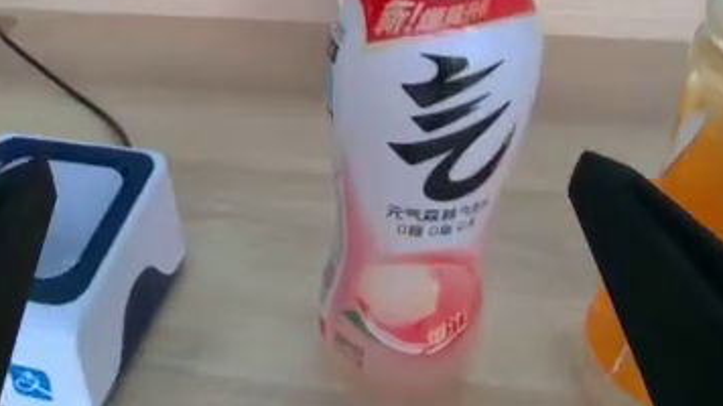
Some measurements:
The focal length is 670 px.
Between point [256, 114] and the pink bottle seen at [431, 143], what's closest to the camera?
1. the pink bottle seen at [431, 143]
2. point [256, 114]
1
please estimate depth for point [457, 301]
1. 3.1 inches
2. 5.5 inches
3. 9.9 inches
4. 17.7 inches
3
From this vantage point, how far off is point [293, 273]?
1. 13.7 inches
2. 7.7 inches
1
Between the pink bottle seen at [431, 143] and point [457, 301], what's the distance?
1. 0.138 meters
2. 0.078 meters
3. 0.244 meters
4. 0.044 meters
2
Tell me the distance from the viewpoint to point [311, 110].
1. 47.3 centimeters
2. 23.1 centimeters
1
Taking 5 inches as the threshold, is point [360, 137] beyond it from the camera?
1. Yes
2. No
1
